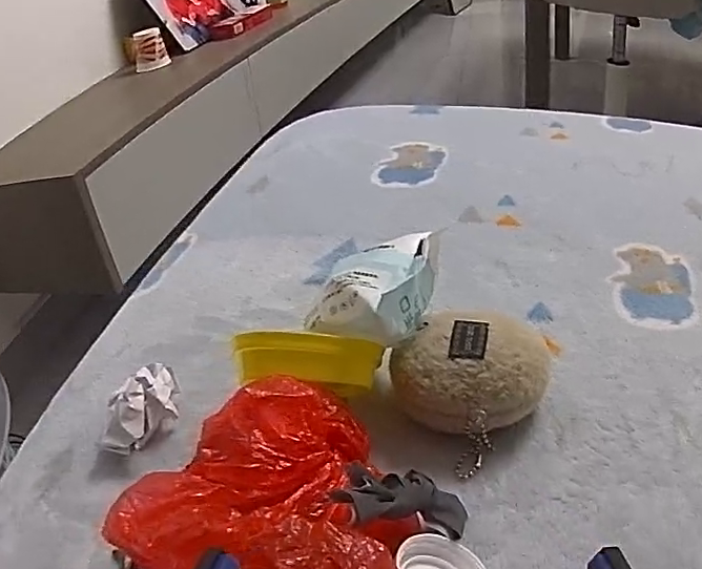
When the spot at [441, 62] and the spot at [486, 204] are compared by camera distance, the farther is the spot at [441, 62].
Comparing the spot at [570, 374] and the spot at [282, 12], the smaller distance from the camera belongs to the spot at [570, 374].
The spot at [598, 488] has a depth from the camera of 0.259 meters.
